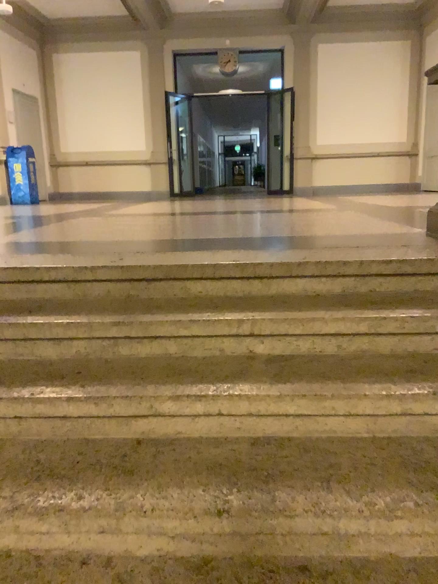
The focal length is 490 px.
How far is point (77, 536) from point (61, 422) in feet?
1.30

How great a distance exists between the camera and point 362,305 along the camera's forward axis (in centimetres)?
194

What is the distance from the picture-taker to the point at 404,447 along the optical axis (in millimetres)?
1456

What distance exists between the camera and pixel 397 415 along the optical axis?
59.6 inches

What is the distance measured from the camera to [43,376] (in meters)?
1.73

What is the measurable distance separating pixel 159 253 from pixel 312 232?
119 centimetres

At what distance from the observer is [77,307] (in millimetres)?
2053

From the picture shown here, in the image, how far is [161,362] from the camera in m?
1.79

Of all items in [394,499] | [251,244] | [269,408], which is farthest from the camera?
[251,244]

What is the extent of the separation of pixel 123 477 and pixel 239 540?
0.36 meters

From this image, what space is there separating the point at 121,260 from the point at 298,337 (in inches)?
35.0

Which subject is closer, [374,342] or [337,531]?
[337,531]

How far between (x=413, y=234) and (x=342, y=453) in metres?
1.66

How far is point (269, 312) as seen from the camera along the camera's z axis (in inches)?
72.4

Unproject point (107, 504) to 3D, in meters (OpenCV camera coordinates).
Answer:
(-0.28, 0.56, 1.25)

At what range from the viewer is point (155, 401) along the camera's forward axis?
153cm

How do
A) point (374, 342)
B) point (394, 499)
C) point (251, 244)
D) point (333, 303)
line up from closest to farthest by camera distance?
point (394, 499) < point (374, 342) < point (333, 303) < point (251, 244)

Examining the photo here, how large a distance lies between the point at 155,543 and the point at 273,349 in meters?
0.79

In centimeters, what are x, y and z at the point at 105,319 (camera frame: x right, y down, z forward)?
(-43, 13, 185)

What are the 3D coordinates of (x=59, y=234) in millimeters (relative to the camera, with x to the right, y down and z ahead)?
(-973, -310, 2977)

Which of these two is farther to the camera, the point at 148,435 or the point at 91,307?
the point at 91,307

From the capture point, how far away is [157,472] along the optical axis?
53.8 inches

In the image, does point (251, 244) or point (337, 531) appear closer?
point (337, 531)
